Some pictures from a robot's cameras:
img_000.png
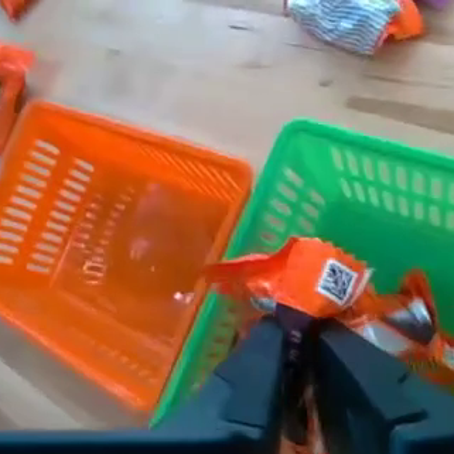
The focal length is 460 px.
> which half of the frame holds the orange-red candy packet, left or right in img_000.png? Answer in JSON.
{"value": "left"}
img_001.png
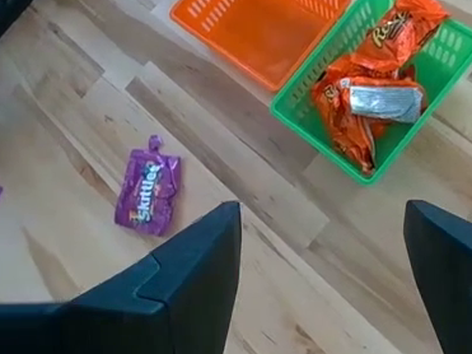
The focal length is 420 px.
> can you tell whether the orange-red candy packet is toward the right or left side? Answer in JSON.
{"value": "right"}
